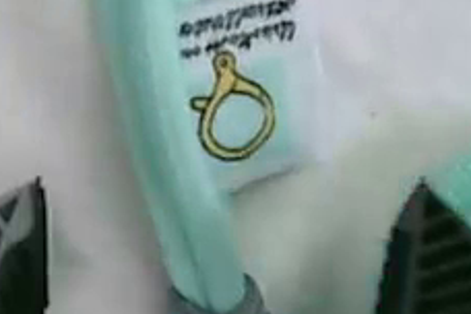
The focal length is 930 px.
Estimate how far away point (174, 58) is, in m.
0.139
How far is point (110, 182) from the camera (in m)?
0.154
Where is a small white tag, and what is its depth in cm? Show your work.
Pixel: (250, 58)
Edges: (188, 98), (319, 79)
Size in the image = sqrt((319 - 188)^2 + (98 - 79)^2) = 132 px
Physical size: about 2.1 cm
Depth = focal length * physical size / size in the image = 930 * 2.1 / 132 = 14.8 cm
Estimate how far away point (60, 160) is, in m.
0.153
